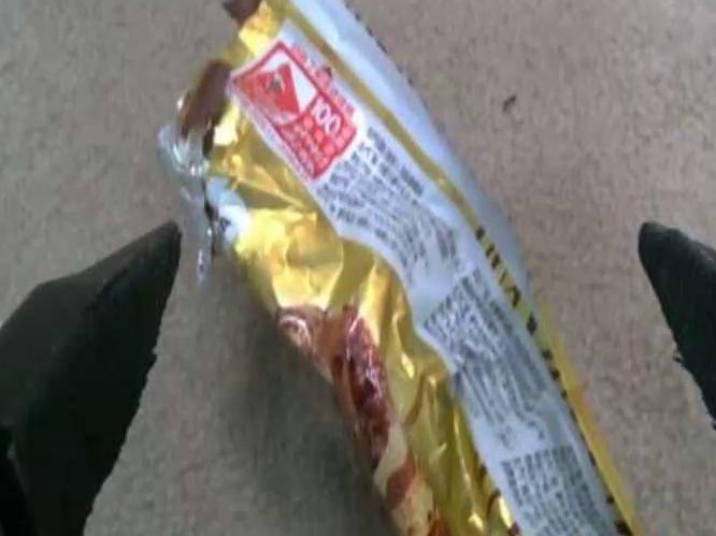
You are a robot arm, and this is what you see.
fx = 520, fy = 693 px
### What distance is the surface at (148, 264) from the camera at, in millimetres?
~103 millimetres.

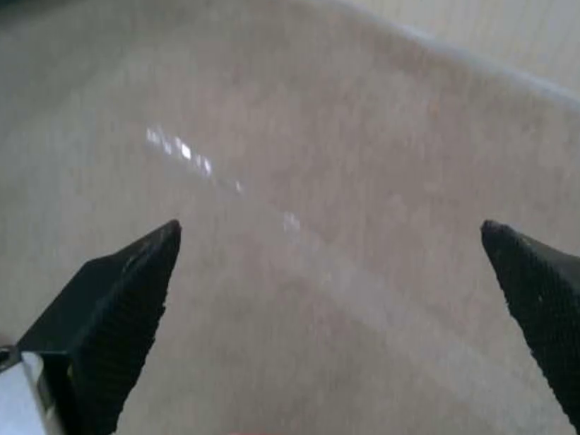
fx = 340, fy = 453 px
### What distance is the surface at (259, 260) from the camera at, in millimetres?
~369 millimetres.

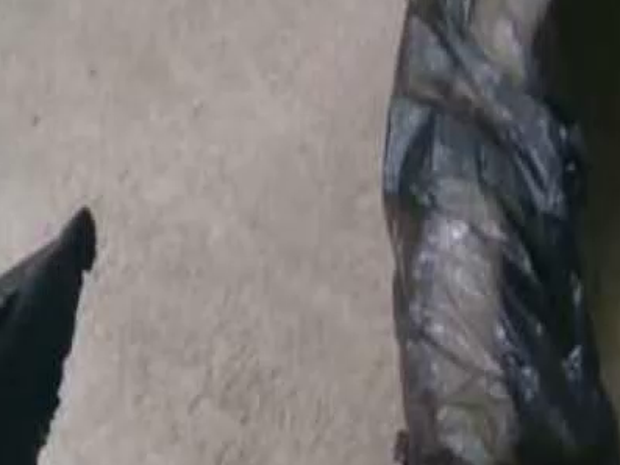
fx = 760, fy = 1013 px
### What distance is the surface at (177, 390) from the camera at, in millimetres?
~407 millimetres.

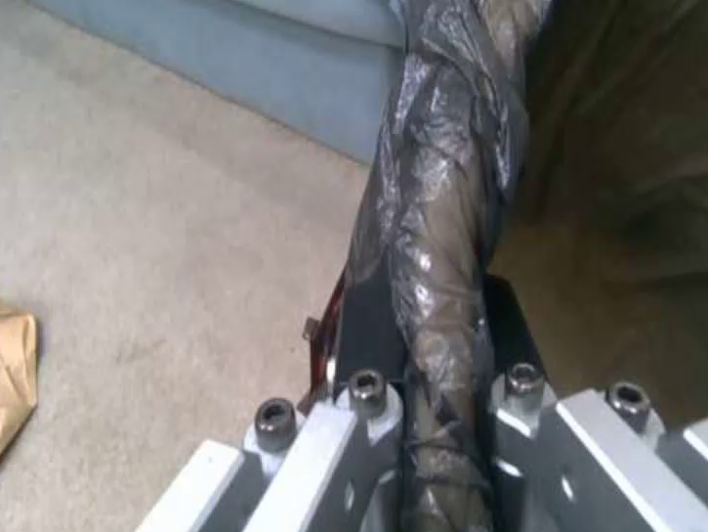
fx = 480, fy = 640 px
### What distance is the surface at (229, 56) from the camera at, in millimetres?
~838 millimetres.

